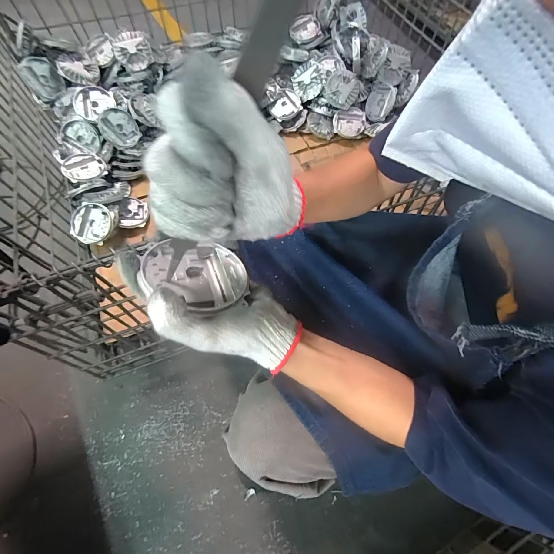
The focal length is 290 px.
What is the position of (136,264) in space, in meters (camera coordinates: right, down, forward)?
(-0.135, -0.012, 0.282)

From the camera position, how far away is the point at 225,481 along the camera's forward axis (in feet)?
2.320

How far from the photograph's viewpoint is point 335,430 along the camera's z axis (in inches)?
12.76

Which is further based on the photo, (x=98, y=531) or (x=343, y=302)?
(x=98, y=531)

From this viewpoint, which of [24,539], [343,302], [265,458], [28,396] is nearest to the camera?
[265,458]

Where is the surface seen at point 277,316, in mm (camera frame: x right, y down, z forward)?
(0, 41, 304)

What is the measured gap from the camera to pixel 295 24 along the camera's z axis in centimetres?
102.5

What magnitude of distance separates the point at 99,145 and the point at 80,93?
0.151 m

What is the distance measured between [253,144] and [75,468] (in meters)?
0.929

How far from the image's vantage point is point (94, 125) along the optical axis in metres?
0.879

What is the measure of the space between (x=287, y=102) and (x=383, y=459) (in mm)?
1028

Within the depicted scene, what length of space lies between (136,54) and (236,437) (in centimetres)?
115.8

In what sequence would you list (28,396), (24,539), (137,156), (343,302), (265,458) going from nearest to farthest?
(265,458), (343,302), (24,539), (28,396), (137,156)

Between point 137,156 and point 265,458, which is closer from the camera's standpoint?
point 265,458

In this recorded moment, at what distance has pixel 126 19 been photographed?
0.952 m

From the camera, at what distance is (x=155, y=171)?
0.172 metres

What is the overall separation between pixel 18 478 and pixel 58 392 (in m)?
0.196

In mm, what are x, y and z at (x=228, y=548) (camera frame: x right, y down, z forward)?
(-109, 604, 653)

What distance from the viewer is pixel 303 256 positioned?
0.395 meters

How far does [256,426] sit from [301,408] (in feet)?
0.175

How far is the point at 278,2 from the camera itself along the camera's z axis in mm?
1147

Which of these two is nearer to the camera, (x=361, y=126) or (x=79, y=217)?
(x=79, y=217)

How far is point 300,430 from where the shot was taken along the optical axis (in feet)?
1.042
